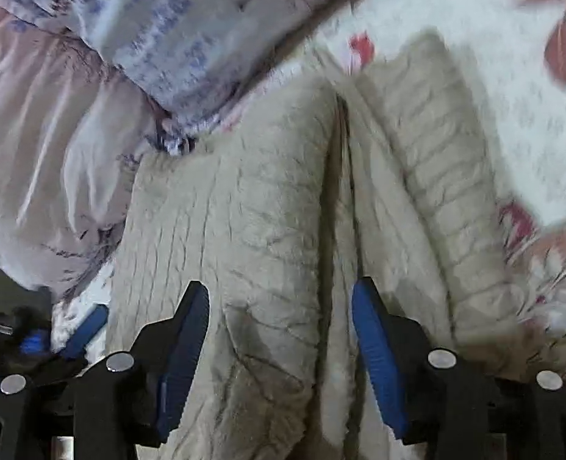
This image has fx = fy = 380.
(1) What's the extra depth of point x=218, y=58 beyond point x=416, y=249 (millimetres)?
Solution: 131 millimetres
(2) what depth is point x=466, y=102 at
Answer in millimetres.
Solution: 144 millimetres
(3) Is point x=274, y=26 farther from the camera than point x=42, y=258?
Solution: no
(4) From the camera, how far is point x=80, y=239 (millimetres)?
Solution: 397 millimetres
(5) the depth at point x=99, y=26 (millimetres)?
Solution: 235 millimetres
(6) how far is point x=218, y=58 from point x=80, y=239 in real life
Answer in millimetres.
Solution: 271 millimetres
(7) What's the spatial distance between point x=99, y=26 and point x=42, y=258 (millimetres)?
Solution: 316 millimetres
